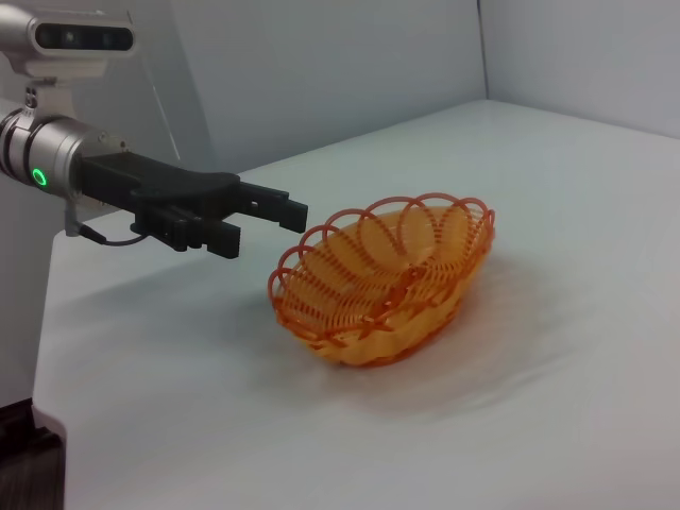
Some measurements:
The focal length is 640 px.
1. From where this photo was taken, how far away is pixel (510,352), in millimeters?
It's 370 mm away.
2. Work out how far pixel (530,179) is from the camera's viewpoint. Measure in millimeters.
Approximately 603 mm.
3. The basket located at (383,278) from pixel (490,287), distance, in millimeters? If something is missing from the image, reply "not visible".
Roughly 74 mm in a straight line.
